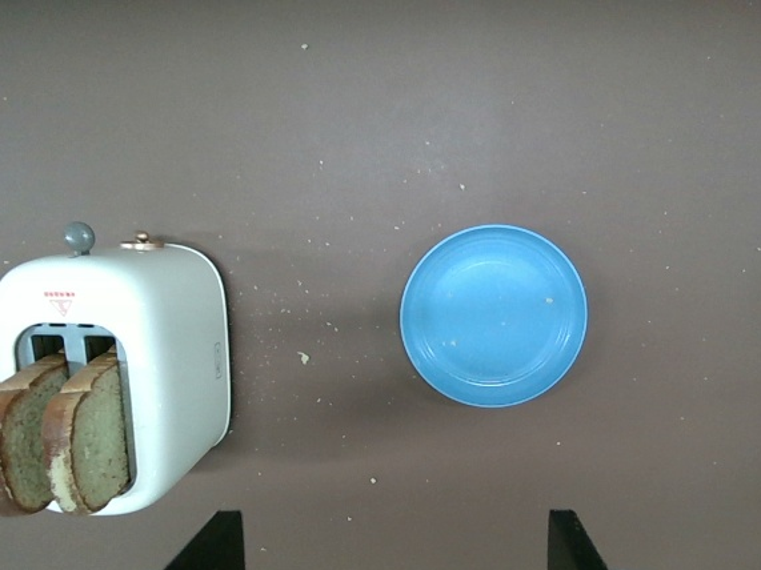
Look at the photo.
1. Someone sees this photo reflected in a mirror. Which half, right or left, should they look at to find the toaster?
right
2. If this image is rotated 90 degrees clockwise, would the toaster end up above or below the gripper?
above
